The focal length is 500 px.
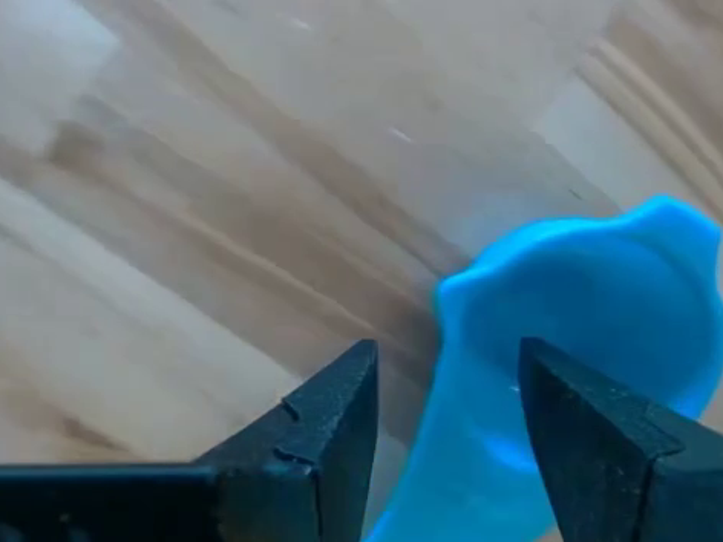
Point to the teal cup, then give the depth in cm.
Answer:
(607, 311), 10.2 cm

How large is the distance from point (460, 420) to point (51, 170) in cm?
11.2

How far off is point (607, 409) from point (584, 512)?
1.7 cm

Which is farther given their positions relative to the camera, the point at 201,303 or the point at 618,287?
the point at 201,303

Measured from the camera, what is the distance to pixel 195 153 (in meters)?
0.125

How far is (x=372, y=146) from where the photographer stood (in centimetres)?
12.4

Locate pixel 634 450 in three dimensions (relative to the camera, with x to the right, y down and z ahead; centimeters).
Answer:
(3.4, 2.3, 5.9)

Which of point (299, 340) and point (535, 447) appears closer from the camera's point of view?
point (535, 447)

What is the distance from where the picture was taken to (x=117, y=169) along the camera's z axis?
0.125 meters

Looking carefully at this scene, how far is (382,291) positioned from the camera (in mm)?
132

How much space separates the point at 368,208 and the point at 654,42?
0.084m

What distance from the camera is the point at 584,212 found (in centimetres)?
12.7

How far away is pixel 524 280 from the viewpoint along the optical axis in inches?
3.92

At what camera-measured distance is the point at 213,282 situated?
0.430 feet

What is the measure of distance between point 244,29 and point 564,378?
4.08 inches

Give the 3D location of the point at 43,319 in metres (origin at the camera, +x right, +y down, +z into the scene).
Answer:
(-0.080, 0.012, 0.133)

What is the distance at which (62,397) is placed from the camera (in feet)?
0.451

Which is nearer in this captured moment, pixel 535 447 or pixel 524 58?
pixel 535 447
